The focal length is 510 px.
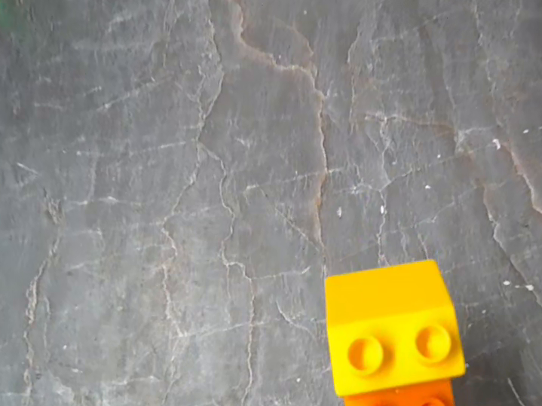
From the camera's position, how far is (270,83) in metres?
0.248

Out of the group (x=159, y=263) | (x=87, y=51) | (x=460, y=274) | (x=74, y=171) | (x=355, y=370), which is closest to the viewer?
(x=355, y=370)

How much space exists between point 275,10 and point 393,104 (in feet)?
0.235

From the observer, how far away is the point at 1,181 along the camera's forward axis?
0.258 metres

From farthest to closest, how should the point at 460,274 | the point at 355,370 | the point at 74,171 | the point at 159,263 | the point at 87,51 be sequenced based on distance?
the point at 87,51, the point at 74,171, the point at 159,263, the point at 460,274, the point at 355,370

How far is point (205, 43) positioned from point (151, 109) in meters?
0.038

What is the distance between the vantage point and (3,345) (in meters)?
0.231

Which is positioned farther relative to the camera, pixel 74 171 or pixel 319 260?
pixel 74 171

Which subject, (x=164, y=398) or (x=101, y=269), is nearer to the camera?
(x=164, y=398)

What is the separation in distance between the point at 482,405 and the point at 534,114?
12.2 centimetres

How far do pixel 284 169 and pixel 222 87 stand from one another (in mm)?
48

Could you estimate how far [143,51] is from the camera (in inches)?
10.50

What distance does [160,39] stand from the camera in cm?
26.7

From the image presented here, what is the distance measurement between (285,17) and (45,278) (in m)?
0.151

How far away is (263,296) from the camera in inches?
8.42

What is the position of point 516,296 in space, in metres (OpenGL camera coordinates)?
(0.100, -0.035, -0.190)

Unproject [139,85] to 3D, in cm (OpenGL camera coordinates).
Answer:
(-5.6, 4.7, -26.1)

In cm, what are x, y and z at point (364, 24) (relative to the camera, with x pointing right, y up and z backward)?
(4.6, 7.6, -24.8)

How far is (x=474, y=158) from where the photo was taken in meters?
0.214

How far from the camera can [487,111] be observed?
0.221m

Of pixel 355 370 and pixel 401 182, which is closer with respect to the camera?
pixel 355 370

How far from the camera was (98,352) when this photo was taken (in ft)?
0.726

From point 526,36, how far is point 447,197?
0.274 feet
